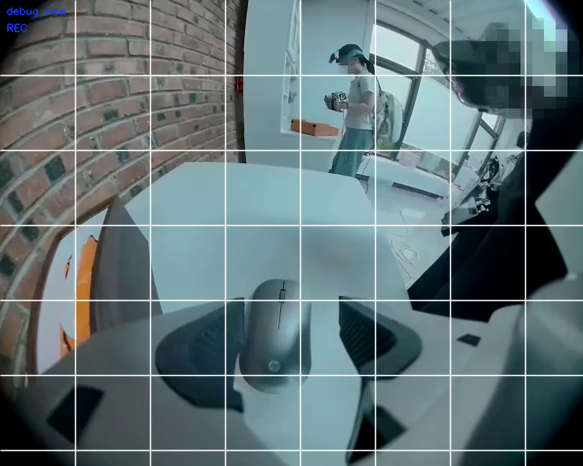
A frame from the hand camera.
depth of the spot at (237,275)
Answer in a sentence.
From the viewpoint of this photo, the spot at (237,275) is 17.7cm away.
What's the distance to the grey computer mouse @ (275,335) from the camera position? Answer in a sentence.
The camera is separated from the grey computer mouse @ (275,335) by 11.2cm.
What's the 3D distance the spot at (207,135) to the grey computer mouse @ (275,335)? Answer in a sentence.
The Euclidean distance from the spot at (207,135) to the grey computer mouse @ (275,335) measures 83.6cm.
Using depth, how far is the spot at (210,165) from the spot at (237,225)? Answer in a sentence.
From the spot at (210,165) to the spot at (237,225) it is 32.3cm.
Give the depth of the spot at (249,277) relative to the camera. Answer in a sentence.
Looking through the camera, the spot at (249,277) is about 17.7cm away.
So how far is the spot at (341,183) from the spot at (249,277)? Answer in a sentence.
The spot at (341,183) and the spot at (249,277) are 33.6cm apart.
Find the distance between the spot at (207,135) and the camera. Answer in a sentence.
The camera depth at the spot at (207,135) is 58.3cm.
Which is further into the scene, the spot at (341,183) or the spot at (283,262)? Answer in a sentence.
Between the spot at (283,262) and the spot at (341,183), the one that lies farther from the camera is the spot at (341,183).
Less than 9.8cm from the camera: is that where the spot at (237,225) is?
no
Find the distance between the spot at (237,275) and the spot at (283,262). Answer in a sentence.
As the crow flies, the spot at (237,275) to the spot at (283,262) is 6.2cm.
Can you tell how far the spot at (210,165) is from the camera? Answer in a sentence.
The distance between the lens and the spot at (210,165) is 42.0cm.
